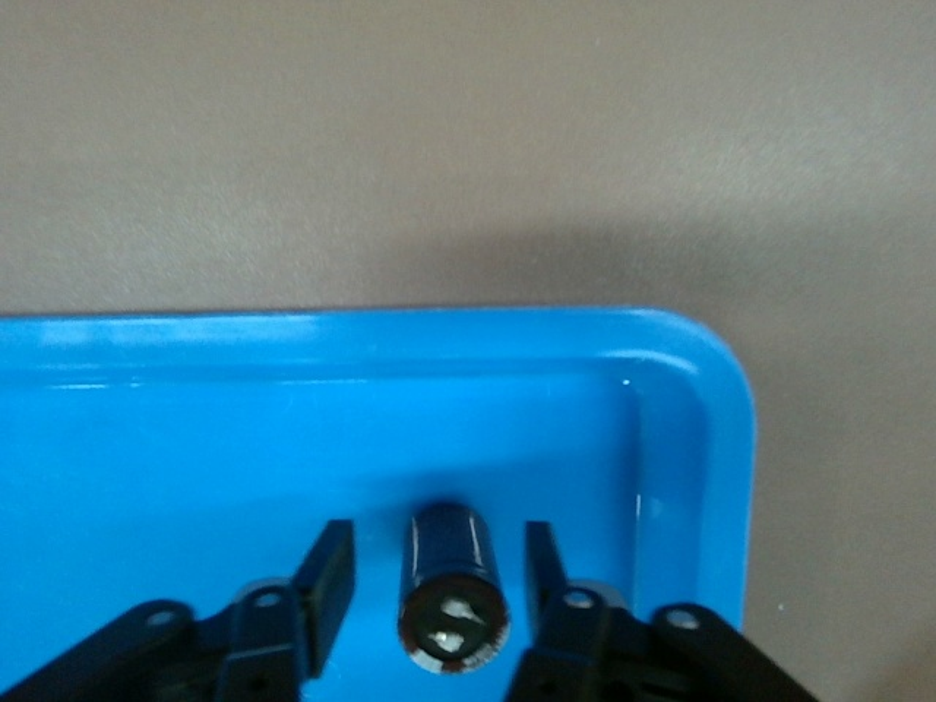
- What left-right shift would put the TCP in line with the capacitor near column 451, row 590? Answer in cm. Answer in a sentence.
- The sideways correction needed to align the end effector with the capacitor near column 451, row 590 is 0.5 cm right.
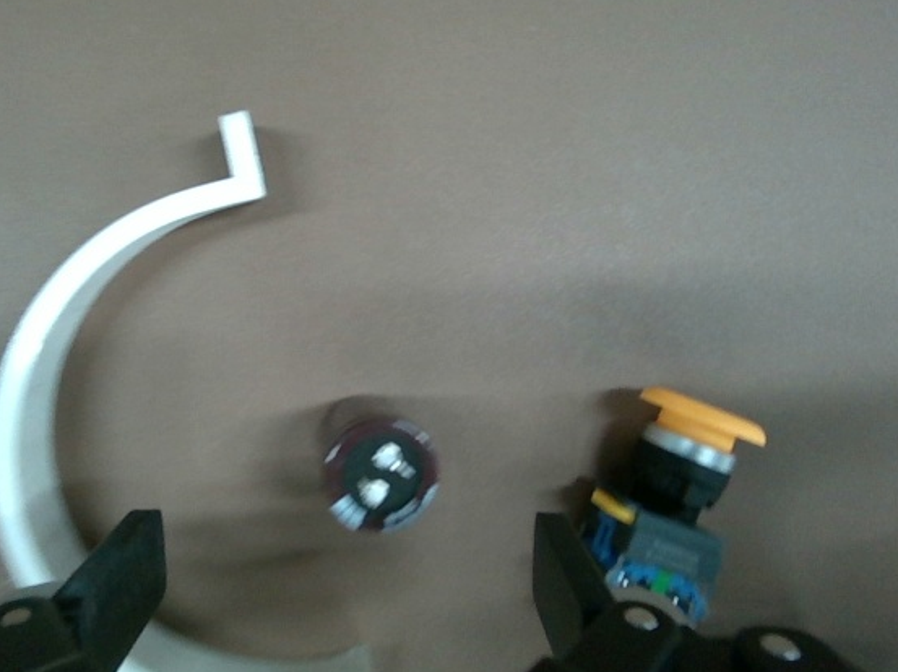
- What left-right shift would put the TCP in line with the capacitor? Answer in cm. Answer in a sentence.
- The sideways correction needed to align the end effector with the capacitor is 0.8 cm right.
